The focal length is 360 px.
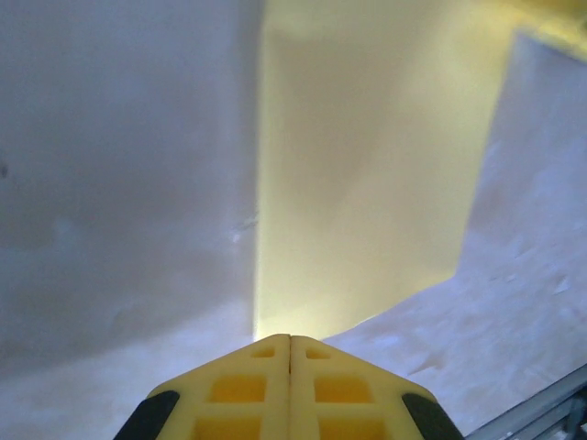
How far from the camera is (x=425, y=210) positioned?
134mm

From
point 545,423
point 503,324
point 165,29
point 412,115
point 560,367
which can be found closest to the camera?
point 165,29

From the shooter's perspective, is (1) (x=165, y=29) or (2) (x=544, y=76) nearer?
(1) (x=165, y=29)

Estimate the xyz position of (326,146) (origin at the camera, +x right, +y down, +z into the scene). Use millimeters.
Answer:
(11, -22, 103)

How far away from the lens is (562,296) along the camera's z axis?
0.740 feet

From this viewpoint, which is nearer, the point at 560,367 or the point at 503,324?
the point at 503,324

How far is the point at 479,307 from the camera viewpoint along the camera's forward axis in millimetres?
179

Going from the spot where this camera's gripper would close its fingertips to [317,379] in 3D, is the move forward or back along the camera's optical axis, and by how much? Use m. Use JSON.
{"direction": "back", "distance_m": 0.024}

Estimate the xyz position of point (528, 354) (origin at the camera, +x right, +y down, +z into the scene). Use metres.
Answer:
(0.158, 0.086, 0.233)

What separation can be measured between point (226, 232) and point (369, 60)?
62mm

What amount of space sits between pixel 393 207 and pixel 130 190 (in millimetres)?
84

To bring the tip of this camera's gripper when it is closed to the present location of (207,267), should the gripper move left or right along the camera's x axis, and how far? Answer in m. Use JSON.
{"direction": "left", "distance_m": 0.023}

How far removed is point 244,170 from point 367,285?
0.067 m

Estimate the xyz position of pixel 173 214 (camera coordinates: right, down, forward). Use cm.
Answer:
(-2.8, -0.2, 9.0)

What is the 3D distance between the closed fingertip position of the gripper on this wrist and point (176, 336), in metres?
0.034

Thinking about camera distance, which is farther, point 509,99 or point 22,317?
point 509,99

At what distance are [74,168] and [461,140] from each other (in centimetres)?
12.2

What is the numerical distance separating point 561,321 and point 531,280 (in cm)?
7.4

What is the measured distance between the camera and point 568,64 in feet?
0.469

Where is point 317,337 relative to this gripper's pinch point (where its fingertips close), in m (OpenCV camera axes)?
(0.010, 0.007, 0.037)

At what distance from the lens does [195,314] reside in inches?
4.07

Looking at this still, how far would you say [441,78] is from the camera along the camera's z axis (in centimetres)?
11.4

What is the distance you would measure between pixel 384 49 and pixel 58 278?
103 mm

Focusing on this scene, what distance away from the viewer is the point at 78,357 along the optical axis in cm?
9.1

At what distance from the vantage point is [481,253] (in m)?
0.163

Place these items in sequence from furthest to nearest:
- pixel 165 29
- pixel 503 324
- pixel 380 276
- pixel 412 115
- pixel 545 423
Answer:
1. pixel 545 423
2. pixel 503 324
3. pixel 380 276
4. pixel 412 115
5. pixel 165 29

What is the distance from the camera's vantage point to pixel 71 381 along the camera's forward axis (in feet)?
0.304
